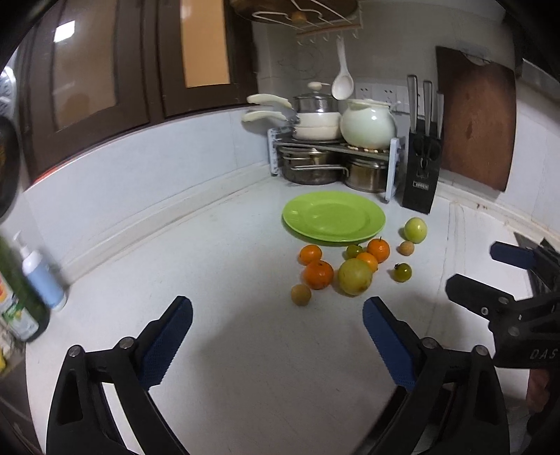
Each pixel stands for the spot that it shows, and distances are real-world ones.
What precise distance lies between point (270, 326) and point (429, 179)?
475 mm

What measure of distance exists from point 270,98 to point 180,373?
639 millimetres

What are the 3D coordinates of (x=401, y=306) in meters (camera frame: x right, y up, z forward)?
(0.170, -0.095, 0.249)

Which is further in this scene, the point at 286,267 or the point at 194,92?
the point at 194,92

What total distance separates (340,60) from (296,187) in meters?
0.42

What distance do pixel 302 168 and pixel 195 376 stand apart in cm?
51.6

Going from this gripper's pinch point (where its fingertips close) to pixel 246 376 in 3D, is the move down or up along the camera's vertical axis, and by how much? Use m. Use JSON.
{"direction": "down", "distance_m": 0.116}

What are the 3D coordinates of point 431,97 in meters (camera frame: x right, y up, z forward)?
(0.308, 0.281, 0.277)

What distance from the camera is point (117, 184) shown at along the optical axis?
377 mm

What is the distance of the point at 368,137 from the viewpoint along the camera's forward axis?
1.462 ft

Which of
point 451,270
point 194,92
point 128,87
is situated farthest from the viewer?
point 194,92

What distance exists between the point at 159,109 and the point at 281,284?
1.730ft

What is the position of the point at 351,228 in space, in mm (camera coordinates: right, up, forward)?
(147, 17, 408)

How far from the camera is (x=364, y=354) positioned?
204 millimetres

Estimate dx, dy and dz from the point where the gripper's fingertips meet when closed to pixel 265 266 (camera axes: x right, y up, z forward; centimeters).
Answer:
(-1.9, -1.2, 21.7)

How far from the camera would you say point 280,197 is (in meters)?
0.57

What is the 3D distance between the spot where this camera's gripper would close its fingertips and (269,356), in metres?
0.13

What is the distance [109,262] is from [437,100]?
2.576 feet

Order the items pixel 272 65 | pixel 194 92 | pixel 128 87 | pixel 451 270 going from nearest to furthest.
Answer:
pixel 451 270 < pixel 128 87 < pixel 194 92 < pixel 272 65

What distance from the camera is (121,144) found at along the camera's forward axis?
1.150 feet

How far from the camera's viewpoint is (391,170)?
439 mm

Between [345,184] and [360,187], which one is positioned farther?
[345,184]

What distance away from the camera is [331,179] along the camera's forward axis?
0.63 metres

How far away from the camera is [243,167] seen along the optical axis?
2.103ft

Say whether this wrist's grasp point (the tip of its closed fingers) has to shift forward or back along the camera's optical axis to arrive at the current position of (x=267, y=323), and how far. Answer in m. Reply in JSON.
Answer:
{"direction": "forward", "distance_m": 0.125}

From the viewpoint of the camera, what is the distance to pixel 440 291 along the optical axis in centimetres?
25.5
